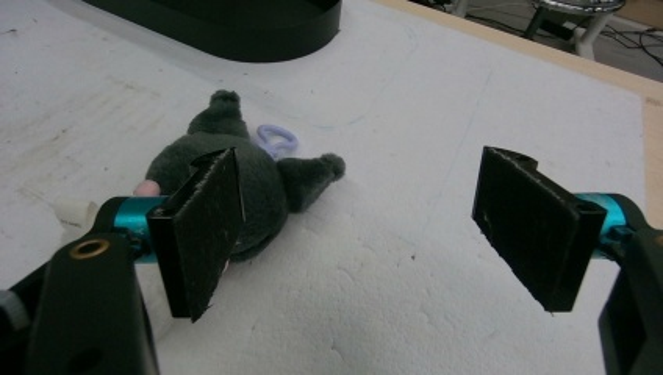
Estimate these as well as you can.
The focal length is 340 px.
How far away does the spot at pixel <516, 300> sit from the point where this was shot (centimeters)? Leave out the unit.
17.5
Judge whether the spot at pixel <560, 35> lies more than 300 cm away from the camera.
No
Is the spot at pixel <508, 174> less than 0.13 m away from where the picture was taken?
Yes
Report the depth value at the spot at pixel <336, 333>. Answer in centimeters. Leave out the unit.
15.9
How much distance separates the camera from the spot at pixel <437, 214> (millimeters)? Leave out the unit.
204
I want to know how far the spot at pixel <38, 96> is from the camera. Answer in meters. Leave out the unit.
0.241
